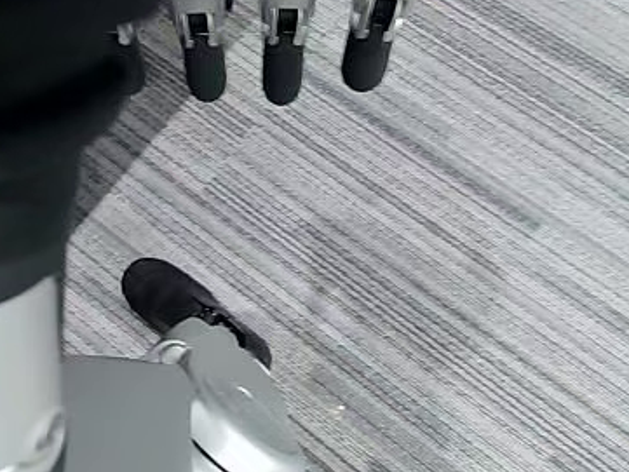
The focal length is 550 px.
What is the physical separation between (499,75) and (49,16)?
0.661m

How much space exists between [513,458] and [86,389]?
1.547 feet

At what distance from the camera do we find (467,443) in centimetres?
55.1

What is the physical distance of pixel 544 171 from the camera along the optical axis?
24.62 inches

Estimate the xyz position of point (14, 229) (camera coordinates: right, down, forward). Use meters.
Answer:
(-0.036, -0.001, 0.062)

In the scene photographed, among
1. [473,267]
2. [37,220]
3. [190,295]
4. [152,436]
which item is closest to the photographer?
[37,220]

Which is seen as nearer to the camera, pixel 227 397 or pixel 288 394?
pixel 227 397

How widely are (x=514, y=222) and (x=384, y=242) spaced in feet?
0.455

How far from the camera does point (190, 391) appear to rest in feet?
0.834

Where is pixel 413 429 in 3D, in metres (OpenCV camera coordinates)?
(0.093, 0.186, 0.548)

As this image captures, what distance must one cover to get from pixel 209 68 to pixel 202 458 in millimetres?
188

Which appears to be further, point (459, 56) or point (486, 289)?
point (459, 56)

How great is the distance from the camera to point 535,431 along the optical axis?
1.838ft

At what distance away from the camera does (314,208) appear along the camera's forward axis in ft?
1.948

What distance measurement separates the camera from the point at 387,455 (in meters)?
0.540

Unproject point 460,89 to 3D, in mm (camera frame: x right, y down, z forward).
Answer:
(162, -165, 642)

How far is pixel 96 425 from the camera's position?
0.190 meters

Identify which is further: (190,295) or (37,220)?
(190,295)

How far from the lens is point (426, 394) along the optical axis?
556 millimetres

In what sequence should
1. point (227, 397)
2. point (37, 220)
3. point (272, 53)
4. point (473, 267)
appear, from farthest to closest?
point (473, 267)
point (227, 397)
point (272, 53)
point (37, 220)

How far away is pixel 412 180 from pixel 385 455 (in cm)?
28.0

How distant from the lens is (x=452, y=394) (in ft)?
1.834

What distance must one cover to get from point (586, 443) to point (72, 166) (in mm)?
608
